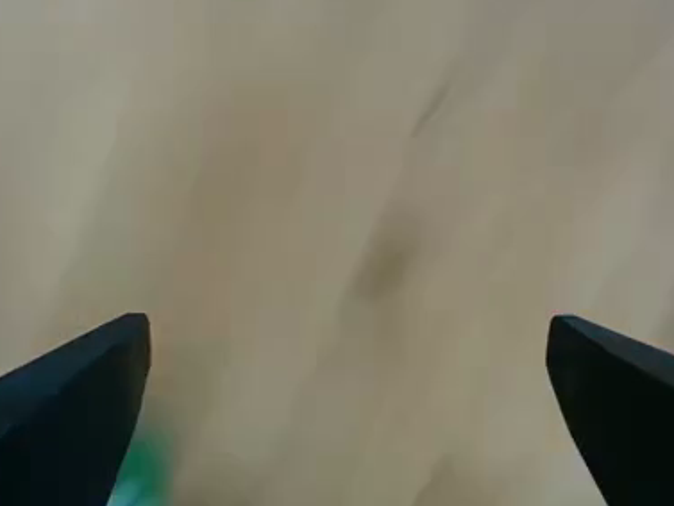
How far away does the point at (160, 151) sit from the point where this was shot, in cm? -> 28.4
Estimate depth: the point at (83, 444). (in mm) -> 78
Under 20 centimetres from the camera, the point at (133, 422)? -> yes
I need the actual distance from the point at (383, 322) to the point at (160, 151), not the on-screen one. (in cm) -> 15.2
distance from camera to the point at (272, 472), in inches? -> 13.2
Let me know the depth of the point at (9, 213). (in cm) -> 27.7
